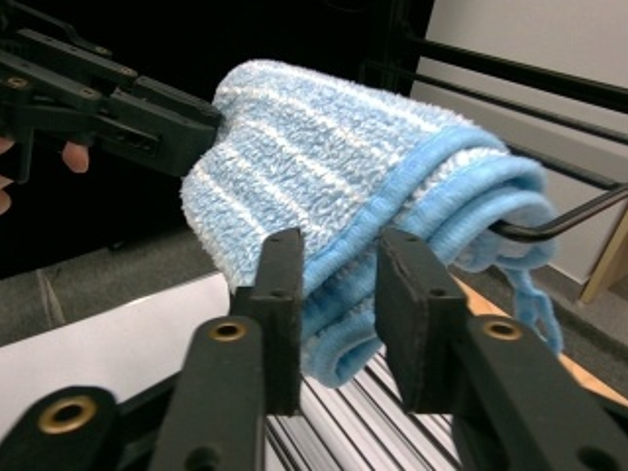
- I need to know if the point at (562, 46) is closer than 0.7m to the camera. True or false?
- False.
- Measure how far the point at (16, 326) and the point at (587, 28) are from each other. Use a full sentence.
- The direct distance between the point at (16, 326) and the point at (587, 28) works out to 1.780m.
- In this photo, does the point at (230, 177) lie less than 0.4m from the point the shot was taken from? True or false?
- True.
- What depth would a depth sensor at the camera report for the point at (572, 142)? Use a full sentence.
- The distance from the camera to the point at (572, 142) comes out to 1.244m.
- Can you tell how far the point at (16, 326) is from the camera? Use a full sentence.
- Measured from the camera, the point at (16, 326) is 1.225m away.
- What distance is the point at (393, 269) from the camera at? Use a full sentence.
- From the viewpoint of this photo, the point at (393, 269) is 0.089m away.
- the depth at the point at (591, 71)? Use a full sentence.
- Judging by eye, the point at (591, 71) is 1.138m from the camera.
